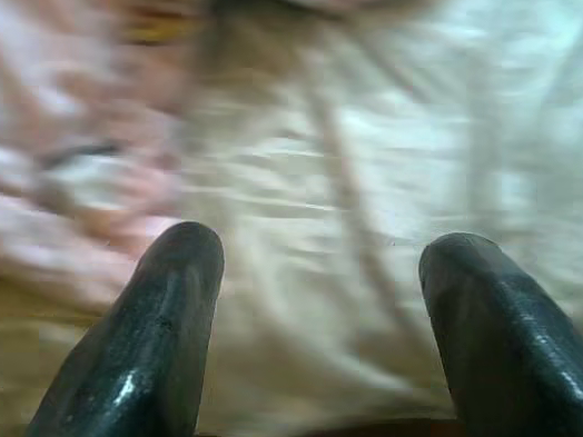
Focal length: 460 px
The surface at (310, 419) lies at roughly 33.1 cm from the camera.
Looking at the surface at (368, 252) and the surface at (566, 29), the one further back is the surface at (566, 29).
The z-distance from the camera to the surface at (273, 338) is 30.5 cm.
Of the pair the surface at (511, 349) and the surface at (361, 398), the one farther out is the surface at (361, 398).
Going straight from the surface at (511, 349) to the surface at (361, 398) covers 28.0 cm.
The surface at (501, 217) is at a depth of 33.0 cm.
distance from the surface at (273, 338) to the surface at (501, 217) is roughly 18.7 cm
